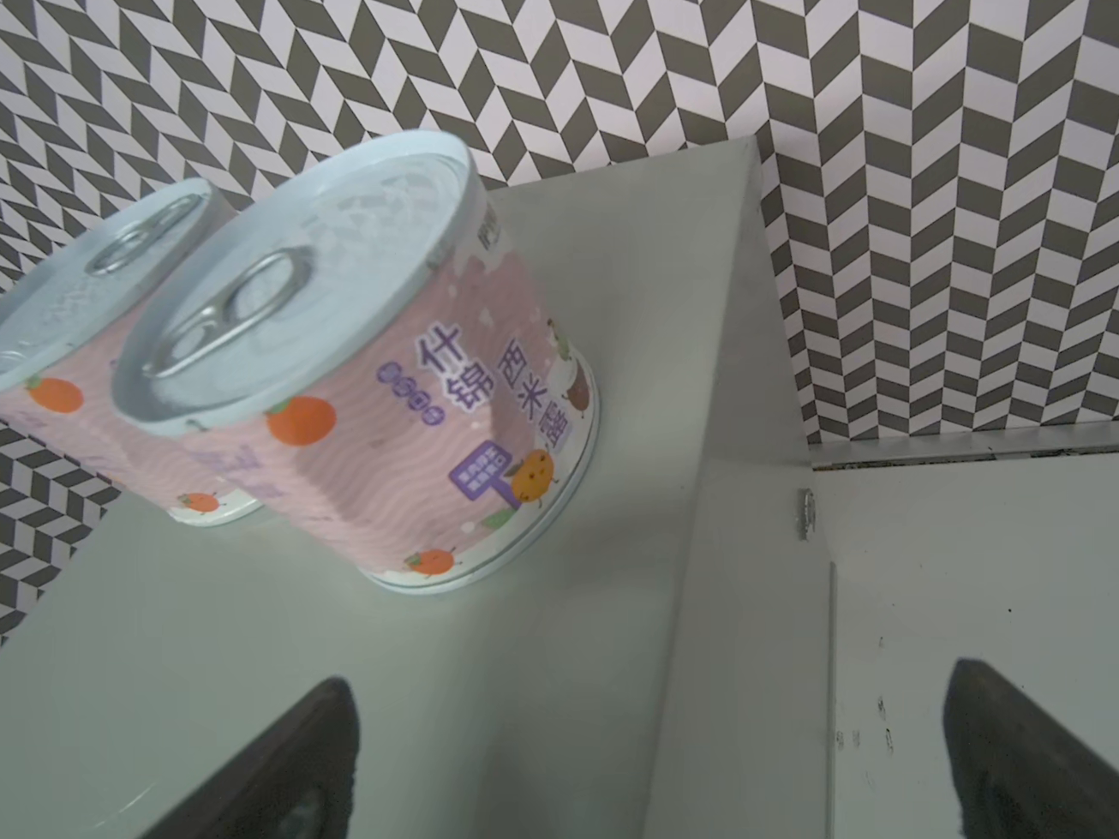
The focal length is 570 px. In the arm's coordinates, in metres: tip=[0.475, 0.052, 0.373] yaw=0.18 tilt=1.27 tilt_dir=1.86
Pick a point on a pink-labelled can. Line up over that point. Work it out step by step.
Pink-labelled can: pixel (347, 353)
Going straight down, the gripper lands at: (638, 720)
Gap right in the image ≈ -0.027 m
Gap up in the image ≈ 0.035 m
Image right, in the arm's axes = (cos(yaw), sin(yaw)) = (cos(0.18), sin(0.18)) = (0.984, 0.179)
Image up, in the arm's axes = (-sin(yaw), cos(yaw)) = (-0.179, 0.984)
Move = gap right × image right + gap up × image up = -0.027 × (0.984, 0.179) + 0.035 × (-0.179, 0.984) = (-0.033, 0.030) m
Goal = tip + move = (0.475, 0.052) + (-0.033, 0.030) = (0.442, 0.082) m
Distance to move = √((-0.033)² + 0.030²) = 0.045 m
Lined up before the move (within 0.02 m)? 0.045 ≥ 0.02, so no
